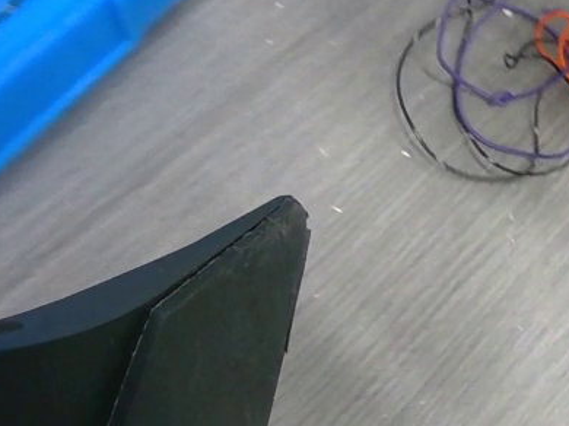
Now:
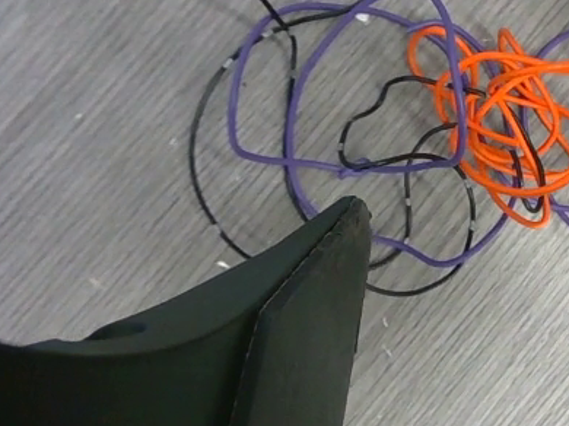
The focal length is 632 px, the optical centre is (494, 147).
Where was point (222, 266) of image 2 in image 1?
[405, 154]
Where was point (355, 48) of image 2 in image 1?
[502, 29]
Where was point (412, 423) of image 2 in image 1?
[526, 303]
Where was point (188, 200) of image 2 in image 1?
[391, 105]
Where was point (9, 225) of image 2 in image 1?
[278, 103]
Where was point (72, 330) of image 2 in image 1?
[302, 181]
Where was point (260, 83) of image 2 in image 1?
[443, 41]
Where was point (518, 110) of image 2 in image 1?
out of view
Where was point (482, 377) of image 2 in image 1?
out of view
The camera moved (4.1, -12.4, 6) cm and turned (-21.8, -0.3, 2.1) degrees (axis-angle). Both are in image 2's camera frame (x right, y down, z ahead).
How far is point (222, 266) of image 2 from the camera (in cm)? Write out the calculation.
In image 1: (405, 154)
Lens distortion: small
Without the rotation = (405, 154) rotated by (21.8, 0.3, -2.1) degrees = (398, -94)
Shift in y = -94 - 266 = -360 px
Pixels from centre = -94 - 147 = -241 px
Depth = (focal length * move down - pixels from centre * move ahead) / shift = (632 * (-12.4) - (-241) * 6) / (-360) = (-7836.8 - (-1446)) / (-360) = -6390.8 / (-360) = 17.8 cm
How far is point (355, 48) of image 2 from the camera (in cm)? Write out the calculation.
In image 1: (502, 29)
Lens distortion: small
Without the rotation = (502, 29) rotated by (21.8, 0.3, -2.1) degrees = (497, -254)
Shift in y = -254 - 48 = -302 px
Pixels from centre = -254 - 147 = -401 px
Depth = (focal length * move down - pixels from centre * move ahead) / shift = (632 * (-12.4) - (-401) * 6) / (-302) = (-7836.8 - (-2406)) / (-302) = -5430.8 / (-302) = 18.0 cm
